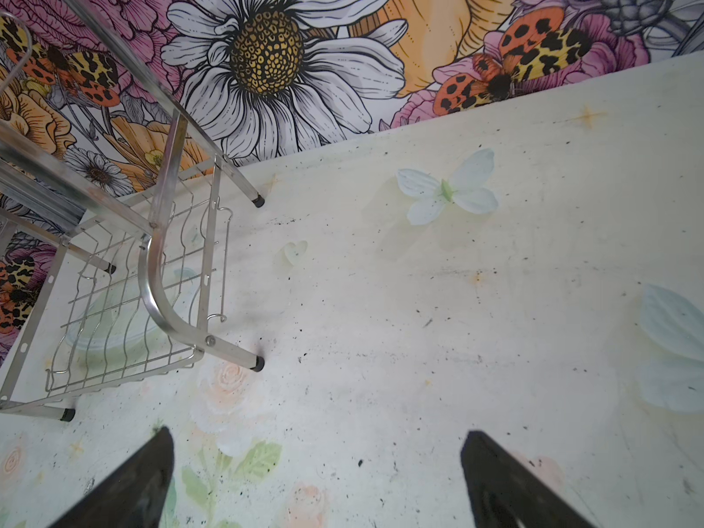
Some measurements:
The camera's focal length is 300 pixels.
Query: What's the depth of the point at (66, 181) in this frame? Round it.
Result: Roughly 17 cm.
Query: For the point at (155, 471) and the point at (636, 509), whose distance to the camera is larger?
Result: The point at (636, 509).
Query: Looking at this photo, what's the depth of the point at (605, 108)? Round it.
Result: Roughly 33 cm.
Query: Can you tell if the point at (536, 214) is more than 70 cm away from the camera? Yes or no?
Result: No.
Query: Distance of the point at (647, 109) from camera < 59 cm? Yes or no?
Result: Yes.
